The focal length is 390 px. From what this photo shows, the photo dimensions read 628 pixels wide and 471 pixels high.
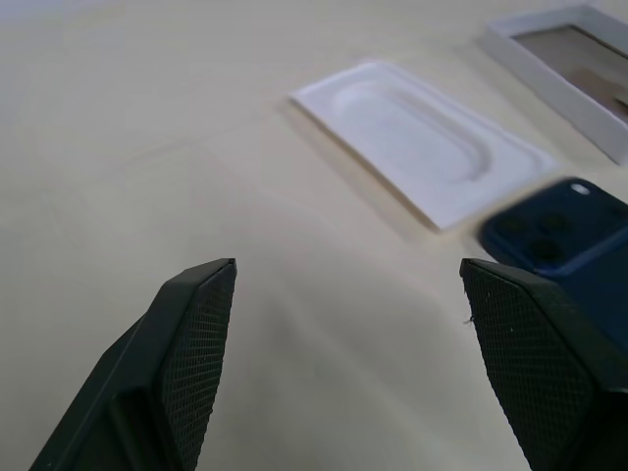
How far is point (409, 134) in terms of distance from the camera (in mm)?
249

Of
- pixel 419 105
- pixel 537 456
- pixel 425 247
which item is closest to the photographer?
pixel 537 456

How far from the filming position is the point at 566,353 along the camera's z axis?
6.1cm

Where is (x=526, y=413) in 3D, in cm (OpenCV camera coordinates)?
(4.0, 3.3, 7.2)

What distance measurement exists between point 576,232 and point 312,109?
0.180 metres

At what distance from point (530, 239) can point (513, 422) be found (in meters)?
0.132

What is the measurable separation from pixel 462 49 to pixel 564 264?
215 millimetres

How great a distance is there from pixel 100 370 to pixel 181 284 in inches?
0.87

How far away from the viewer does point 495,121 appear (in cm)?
25.2

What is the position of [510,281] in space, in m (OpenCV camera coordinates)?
(0.041, 0.009, 0.080)

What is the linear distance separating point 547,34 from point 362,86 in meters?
0.170

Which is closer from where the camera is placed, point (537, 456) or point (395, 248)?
point (537, 456)

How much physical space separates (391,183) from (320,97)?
102mm

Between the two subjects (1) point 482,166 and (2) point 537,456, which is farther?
(1) point 482,166

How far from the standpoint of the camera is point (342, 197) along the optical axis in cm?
22.0

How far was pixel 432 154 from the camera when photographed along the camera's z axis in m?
0.236

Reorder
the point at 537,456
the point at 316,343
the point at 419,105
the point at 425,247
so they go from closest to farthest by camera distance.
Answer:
the point at 537,456
the point at 316,343
the point at 425,247
the point at 419,105

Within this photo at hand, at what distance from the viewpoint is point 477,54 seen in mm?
305

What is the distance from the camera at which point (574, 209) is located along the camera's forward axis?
0.642 feet

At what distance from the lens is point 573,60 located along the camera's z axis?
289 millimetres

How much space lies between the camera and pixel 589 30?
314 mm

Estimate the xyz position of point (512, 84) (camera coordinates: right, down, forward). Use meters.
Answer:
(0.143, -0.111, 0.276)

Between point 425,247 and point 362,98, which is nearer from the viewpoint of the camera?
point 425,247
